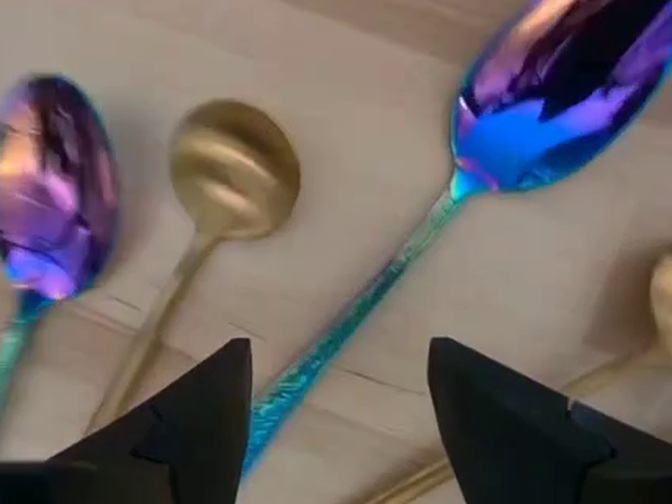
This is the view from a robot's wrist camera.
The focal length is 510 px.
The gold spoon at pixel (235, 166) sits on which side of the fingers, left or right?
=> That's left.
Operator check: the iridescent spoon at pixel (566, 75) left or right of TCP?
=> The answer is right.
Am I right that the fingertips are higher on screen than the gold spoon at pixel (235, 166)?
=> No.
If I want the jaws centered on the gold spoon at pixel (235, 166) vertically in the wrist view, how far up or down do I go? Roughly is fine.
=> Target offset 3 cm up.
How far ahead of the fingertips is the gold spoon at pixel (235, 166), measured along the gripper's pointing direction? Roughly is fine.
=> Looks like 4 cm.
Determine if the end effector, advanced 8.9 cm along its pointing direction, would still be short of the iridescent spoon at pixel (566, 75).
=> no
